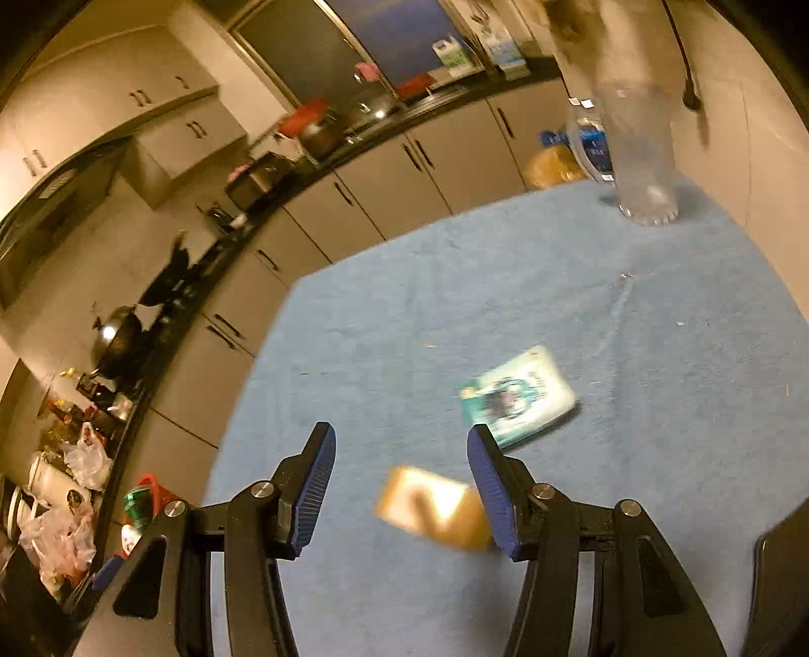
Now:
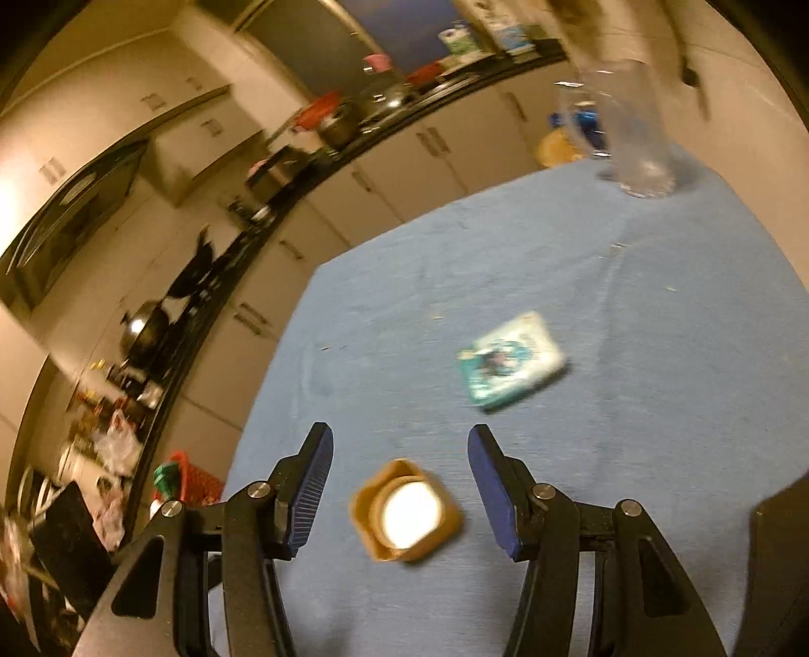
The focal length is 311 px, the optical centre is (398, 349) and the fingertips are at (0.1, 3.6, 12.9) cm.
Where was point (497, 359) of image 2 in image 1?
[504, 399]
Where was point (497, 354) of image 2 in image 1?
[504, 393]
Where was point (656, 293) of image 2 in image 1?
[665, 328]
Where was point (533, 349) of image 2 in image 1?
[541, 389]
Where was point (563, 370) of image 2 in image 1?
[572, 411]
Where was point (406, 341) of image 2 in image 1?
[395, 371]
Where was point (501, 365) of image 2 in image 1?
[508, 406]
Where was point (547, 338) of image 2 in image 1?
[555, 377]
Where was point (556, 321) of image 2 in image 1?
[562, 356]
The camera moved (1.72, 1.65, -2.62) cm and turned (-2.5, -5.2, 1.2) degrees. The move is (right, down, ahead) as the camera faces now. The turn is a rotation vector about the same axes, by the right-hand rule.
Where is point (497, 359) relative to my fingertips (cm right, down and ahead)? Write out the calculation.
Match in image 1: (504, 399)
Lens distortion: small
Without the rotation = (504, 399) rotated by (2.5, 5.2, -1.2) degrees = (537, 384)
Parallax in x = 537 − 497 = 40 px
Pixels from centre = 537 − 398 = 139 px
Depth = (focal length × move right − pixels from centre × move ahead) ÷ parallax = (311 × 1.72 − 139 × (-2.62)) ÷ 40 = (534.92 − (-364.18)) ÷ 40 = 899.1 ÷ 40 = 22.5 cm
Right of the camera ≈ 7.5 cm
Down from the camera ≈ 0.7 cm
From the fingertips = (right, down, depth) − fingertips = (7.5, 0.7, 22.5) − (0.1, 3.6, 12.9) = (7.4, -2.9, 9.6) cm
Is that point where the fingertips would close? no
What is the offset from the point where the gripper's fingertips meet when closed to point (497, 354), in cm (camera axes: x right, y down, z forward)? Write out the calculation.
Match in image 1: (504, 393)
Lens distortion: small
Without the rotation = (504, 393) rotated by (2.5, 5.2, -1.2) degrees = (537, 378)
Parallax in x = 537 − 497 = 40 px
Pixels from centre = 537 − 398 = 139 px
Depth = (focal length × move right − pixels from centre × move ahead) ÷ parallax = (311 × 1.72 − 139 × (-2.62)) ÷ 40 = (534.92 − (-364.18)) ÷ 40 = 899.1 ÷ 40 = 22.5 cm
Right of the camera ≈ 7.5 cm
Down from the camera ≈ 0.3 cm
From the fingertips = (right, down, depth) − fingertips = (7.5, 0.3, 22.5) − (0.1, 3.6, 12.9) = (7.4, -3.3, 9.6) cm
Is that point where the fingertips would close? no
